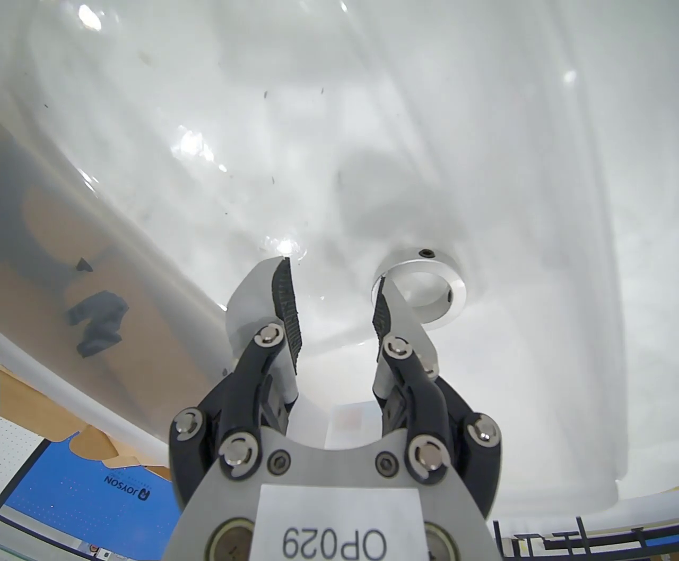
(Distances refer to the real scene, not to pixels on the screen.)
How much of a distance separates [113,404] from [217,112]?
0.502 ft

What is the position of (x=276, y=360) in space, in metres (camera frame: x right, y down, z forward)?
(-0.018, 0.025, 0.087)

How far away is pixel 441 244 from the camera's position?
0.426 ft

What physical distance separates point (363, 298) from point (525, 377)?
0.431 ft

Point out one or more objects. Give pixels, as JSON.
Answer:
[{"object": "metal ring", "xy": [425, 284]}]

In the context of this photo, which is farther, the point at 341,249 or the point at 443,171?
the point at 341,249

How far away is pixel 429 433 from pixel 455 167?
4.08 inches

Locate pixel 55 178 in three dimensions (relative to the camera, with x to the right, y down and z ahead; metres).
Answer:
(-0.163, -0.064, 0.138)

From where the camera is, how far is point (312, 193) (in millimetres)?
127

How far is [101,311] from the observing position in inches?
5.32

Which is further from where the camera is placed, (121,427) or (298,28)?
(121,427)

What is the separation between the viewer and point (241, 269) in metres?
0.165

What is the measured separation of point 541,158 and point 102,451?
0.573m

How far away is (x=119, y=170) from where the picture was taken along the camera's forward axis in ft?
0.459

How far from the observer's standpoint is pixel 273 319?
0.331 ft

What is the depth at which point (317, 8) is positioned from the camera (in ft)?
0.281

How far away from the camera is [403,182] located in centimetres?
11.6

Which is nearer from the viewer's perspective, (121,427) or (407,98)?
(407,98)
